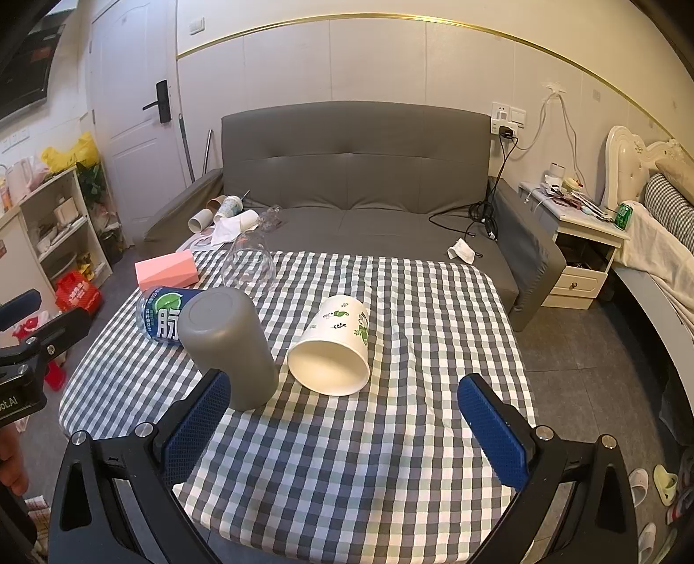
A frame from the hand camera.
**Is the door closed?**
Yes, it is

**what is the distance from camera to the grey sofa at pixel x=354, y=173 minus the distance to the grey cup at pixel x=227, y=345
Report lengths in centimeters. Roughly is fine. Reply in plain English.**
Seen from the camera, the grey sofa at pixel x=354, y=173 lies further off than the grey cup at pixel x=227, y=345 by about 85 cm.

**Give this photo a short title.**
Items on a table by a sofa

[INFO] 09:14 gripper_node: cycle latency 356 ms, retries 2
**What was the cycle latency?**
356 ms

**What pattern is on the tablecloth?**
Checks

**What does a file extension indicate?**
It indicates a file's type, which helps the computer choose a program to open it.

